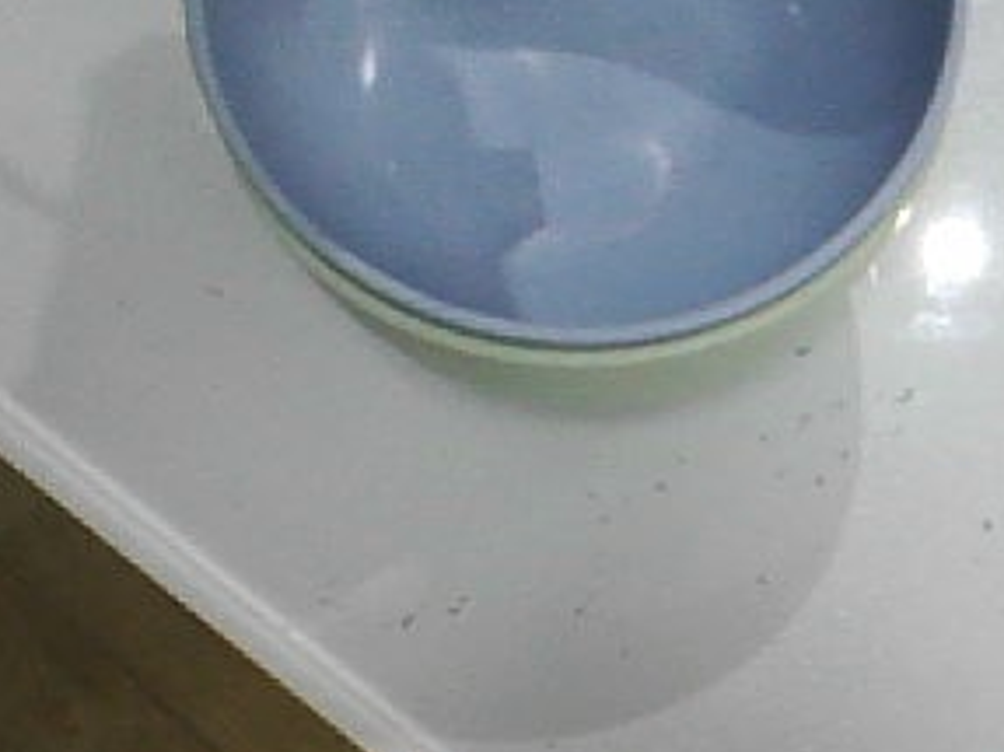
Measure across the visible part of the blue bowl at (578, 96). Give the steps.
True size ≈ 12.9 cm
Opposite edges: (201, 78), (946, 78)
Apparent size = 946 - 201 = 745 px
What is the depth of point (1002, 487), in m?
0.348
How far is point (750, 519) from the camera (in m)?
0.344
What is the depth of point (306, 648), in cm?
33.5
